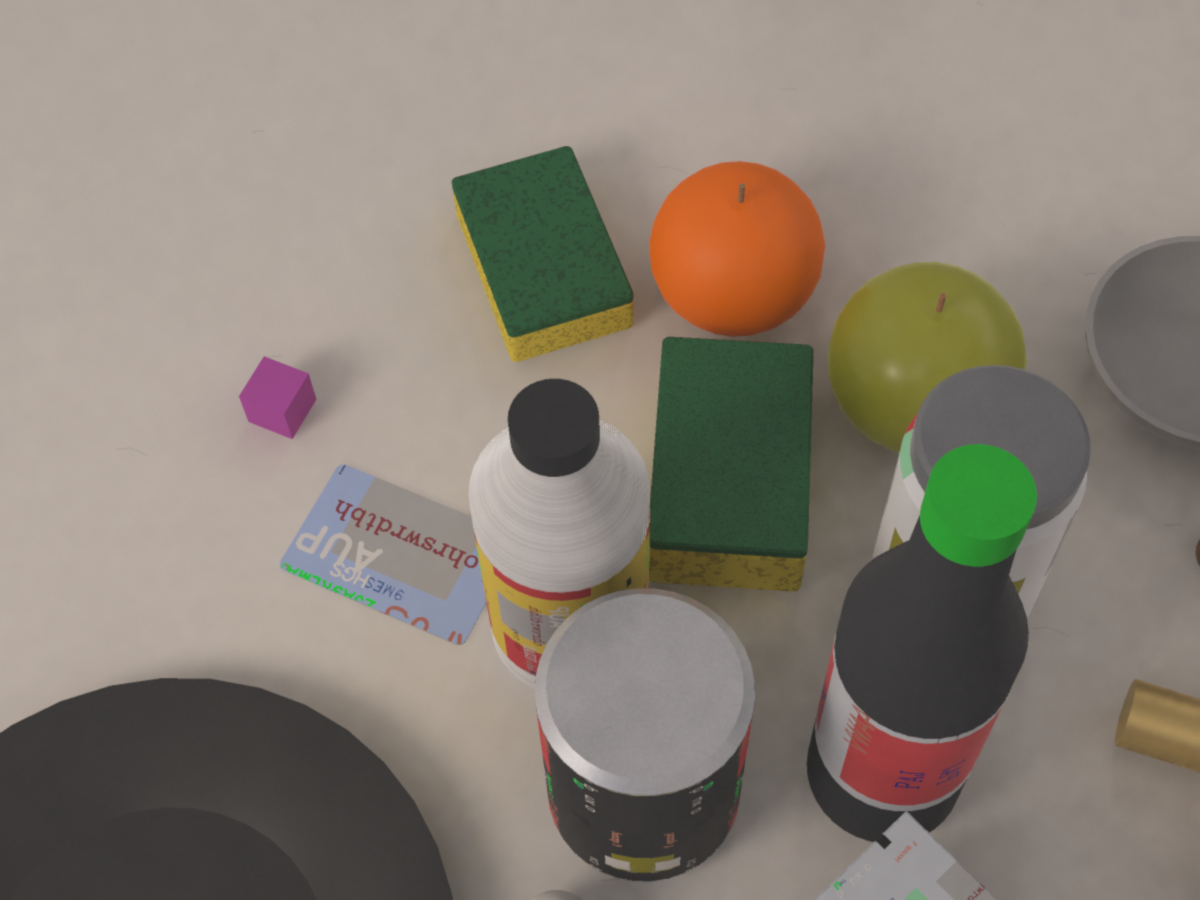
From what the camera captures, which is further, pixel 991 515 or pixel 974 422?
pixel 974 422

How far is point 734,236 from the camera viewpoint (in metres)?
0.75

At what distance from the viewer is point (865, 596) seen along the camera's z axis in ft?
1.89

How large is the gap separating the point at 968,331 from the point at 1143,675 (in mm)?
154

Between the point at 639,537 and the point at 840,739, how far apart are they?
0.10 meters

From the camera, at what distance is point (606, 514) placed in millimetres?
619

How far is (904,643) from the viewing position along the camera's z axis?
56.0cm

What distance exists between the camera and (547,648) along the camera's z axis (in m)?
0.62

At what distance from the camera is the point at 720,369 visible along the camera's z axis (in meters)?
0.75

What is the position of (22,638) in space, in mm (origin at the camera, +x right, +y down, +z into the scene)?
(-234, 77, 742)

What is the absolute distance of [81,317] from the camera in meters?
0.82

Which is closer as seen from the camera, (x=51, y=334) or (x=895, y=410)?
(x=895, y=410)

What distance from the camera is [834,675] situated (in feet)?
2.01

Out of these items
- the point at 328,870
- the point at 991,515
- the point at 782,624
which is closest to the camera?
the point at 991,515

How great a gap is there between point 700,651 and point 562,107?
348 mm

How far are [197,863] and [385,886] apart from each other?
0.243 ft

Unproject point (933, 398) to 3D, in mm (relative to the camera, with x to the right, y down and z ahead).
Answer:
(115, -18, 630)

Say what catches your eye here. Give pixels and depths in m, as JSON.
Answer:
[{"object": "cube", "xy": [278, 397], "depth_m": 0.770}, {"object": "bottle", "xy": [925, 651], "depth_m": 0.557}]
